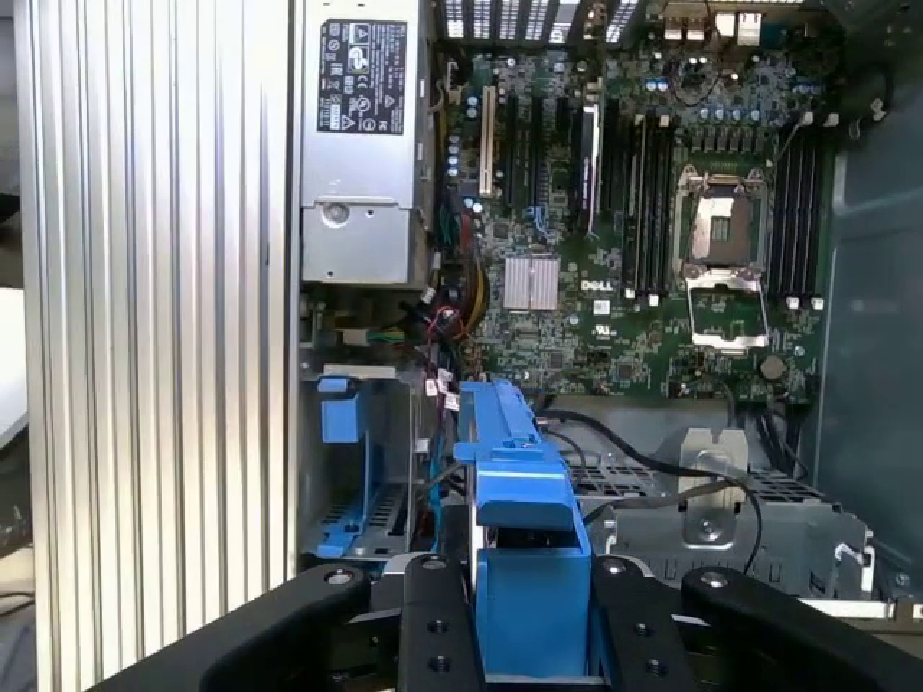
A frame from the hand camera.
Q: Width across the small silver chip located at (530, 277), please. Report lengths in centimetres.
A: About 4.4 cm across.
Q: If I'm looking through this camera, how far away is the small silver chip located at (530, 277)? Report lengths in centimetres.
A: Somewhere near 48.2 cm.
